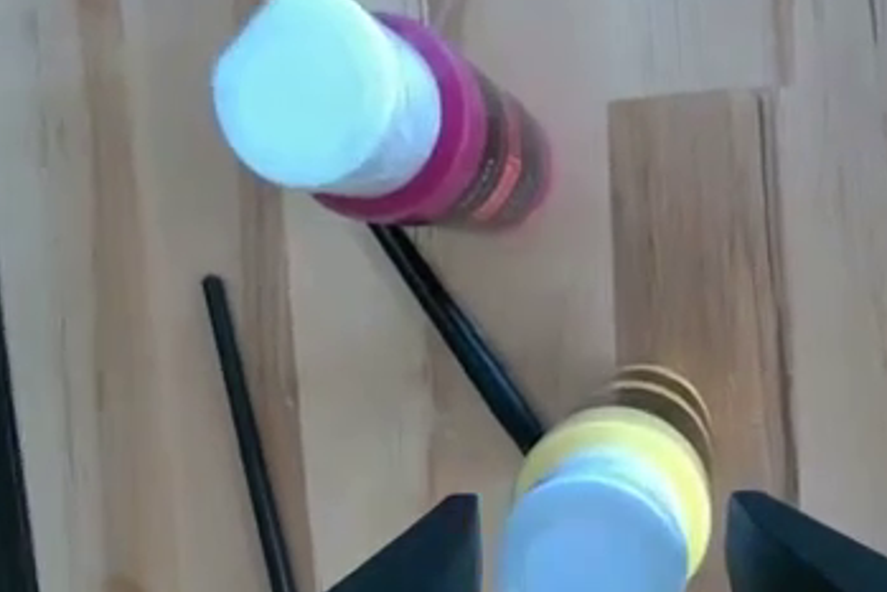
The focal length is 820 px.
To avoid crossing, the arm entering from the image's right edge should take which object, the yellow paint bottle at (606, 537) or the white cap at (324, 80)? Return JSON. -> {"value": "the yellow paint bottle"}
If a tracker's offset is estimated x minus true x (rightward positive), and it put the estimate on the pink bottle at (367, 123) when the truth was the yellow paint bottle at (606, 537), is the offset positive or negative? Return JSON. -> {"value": "negative"}
